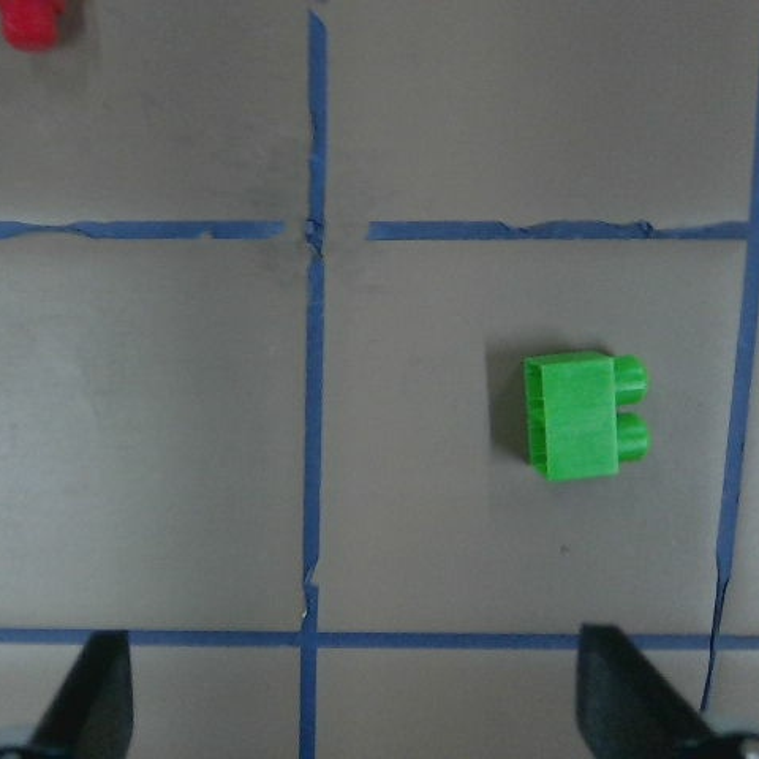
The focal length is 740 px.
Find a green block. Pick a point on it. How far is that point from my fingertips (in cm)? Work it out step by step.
Where the fingertips would meet: at (349, 644), depth ≈ 16.0 cm
Green block: at (574, 391), depth ≈ 38.8 cm
Forward = object depth − fingertip depth = 38.8 − 16.0 = 22.8 cm
Right of the fingertips ≈ 13.5 cm
Down from the fingertips ≈ -5.1 cm
Total distance = √(forward² + right² + down²) = √(22.8² + 13.5² + (-5.1)²) = 27.0 cm
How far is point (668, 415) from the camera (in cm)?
41.2
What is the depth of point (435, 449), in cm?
41.5
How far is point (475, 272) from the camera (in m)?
0.395
